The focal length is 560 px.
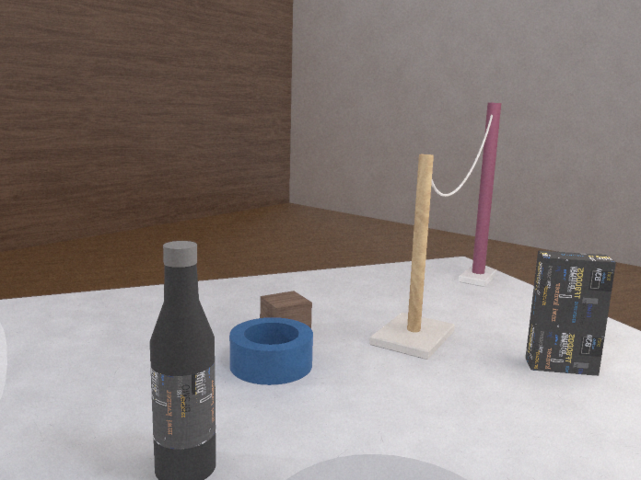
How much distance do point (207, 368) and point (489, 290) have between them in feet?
2.49

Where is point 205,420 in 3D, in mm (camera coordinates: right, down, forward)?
(-109, 173, 542)

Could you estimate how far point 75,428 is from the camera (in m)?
0.63

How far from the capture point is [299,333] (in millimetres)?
785

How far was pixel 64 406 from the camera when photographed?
0.68 m

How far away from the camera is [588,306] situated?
2.514 feet

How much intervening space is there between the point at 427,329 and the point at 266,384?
291 mm

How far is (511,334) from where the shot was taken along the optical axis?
3.033 ft

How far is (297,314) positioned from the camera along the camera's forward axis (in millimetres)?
862

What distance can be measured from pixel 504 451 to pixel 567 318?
24.9 cm

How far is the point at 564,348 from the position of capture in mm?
785

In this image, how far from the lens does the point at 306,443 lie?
2.021 ft

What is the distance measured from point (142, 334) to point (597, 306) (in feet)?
2.20

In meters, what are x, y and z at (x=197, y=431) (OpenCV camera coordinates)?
(-0.116, 0.182, 0.537)

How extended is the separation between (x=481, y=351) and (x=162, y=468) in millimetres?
506

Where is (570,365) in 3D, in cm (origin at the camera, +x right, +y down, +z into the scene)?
(35.3, 17.8, 78.9)

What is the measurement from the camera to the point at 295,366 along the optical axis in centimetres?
74.6
